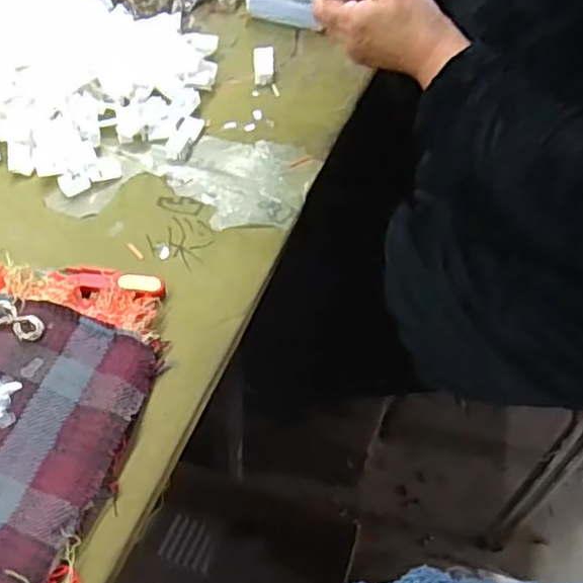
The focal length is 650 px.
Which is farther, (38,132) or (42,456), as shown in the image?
(38,132)

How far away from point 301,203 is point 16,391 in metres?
0.294

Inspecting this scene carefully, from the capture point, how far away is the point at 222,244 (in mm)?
551

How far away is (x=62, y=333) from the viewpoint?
0.455 metres

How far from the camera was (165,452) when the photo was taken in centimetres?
42.4

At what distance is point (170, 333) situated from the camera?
1.604 ft

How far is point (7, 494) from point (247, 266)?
25.9 centimetres

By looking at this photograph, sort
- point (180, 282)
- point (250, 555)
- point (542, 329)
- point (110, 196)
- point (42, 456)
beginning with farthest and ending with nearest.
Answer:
point (250, 555), point (542, 329), point (110, 196), point (180, 282), point (42, 456)

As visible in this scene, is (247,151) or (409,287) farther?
(409,287)

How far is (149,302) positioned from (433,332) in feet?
1.178

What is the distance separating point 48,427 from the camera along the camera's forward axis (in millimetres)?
406

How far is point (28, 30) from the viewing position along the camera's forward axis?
0.684m

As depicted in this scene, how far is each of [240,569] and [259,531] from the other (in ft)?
0.246

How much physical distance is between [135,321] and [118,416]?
81 mm

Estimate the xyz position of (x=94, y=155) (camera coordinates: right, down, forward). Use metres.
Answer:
(-0.182, -0.123, 0.606)

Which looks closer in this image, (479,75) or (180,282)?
(180,282)

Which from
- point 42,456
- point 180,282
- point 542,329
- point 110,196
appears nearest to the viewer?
point 42,456

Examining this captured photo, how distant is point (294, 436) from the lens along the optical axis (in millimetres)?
1155

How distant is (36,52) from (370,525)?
930mm

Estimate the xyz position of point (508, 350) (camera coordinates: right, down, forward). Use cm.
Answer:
(21.9, 6.6, 71.9)

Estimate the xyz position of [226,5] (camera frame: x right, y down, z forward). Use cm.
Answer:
(-8.0, -31.8, 80.3)

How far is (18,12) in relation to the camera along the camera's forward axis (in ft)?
2.283

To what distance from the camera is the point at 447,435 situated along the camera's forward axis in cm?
130.4
